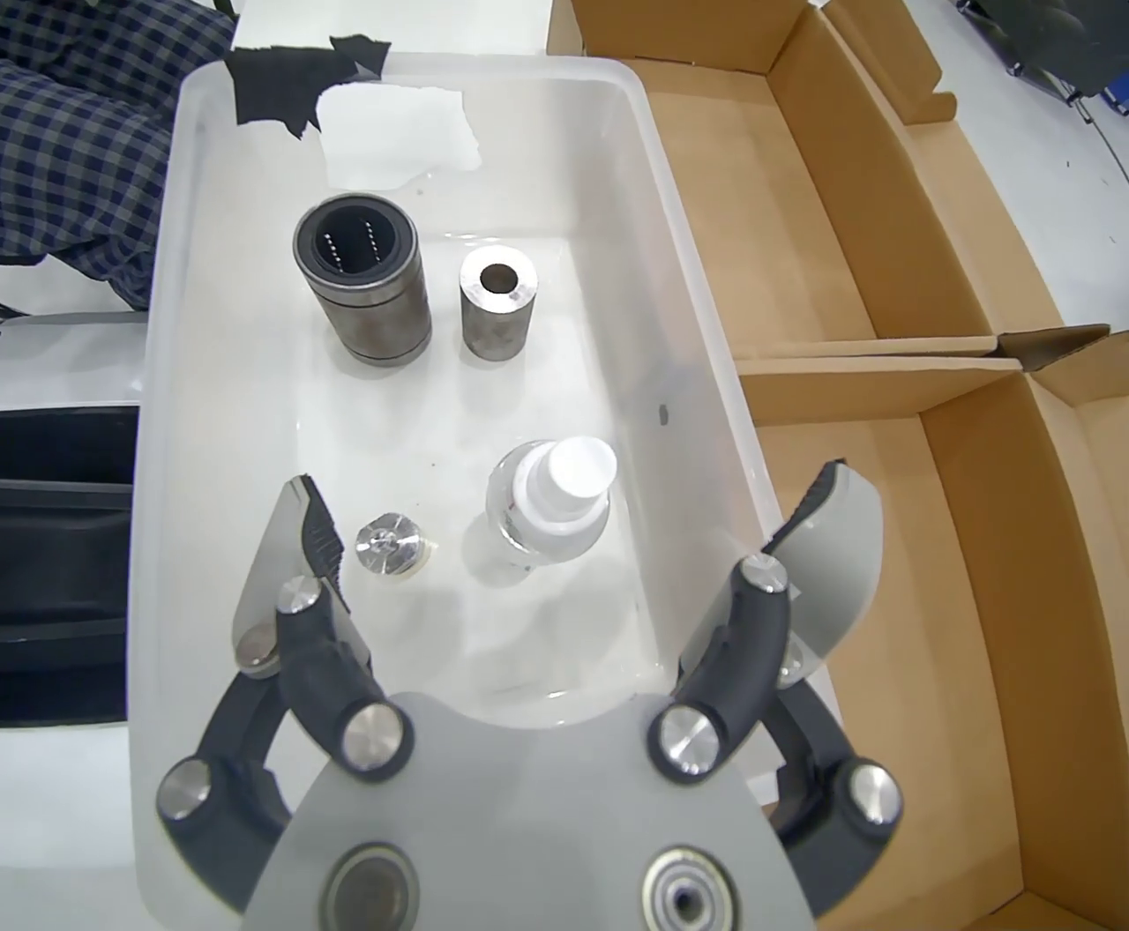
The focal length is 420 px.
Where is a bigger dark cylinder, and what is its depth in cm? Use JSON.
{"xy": [361, 281], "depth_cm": 17.0}
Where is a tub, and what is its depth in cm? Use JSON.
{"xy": [697, 291], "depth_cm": 16.1}
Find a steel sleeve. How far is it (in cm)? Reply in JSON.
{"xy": [501, 304], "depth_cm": 20.0}
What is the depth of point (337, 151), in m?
0.20
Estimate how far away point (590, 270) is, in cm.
26.1
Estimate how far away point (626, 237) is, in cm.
20.7
